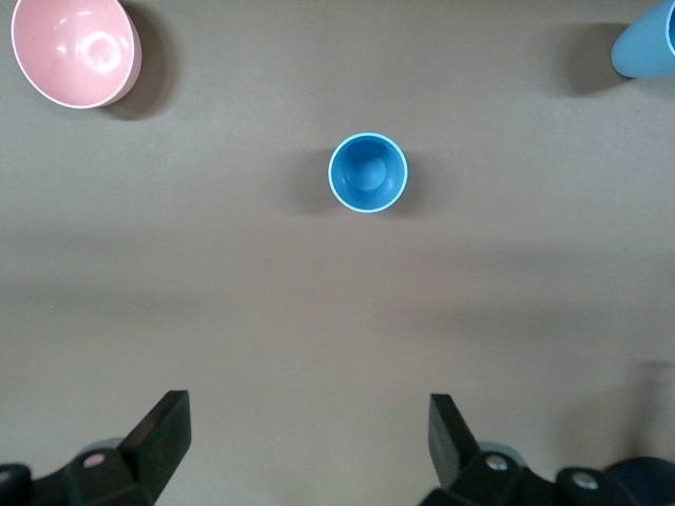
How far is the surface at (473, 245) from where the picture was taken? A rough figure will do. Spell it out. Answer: fifty-two centimetres
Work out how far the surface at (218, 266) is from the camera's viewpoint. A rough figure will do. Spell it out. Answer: fifty-five centimetres
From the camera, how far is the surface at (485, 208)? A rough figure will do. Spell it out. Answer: fifty-one centimetres
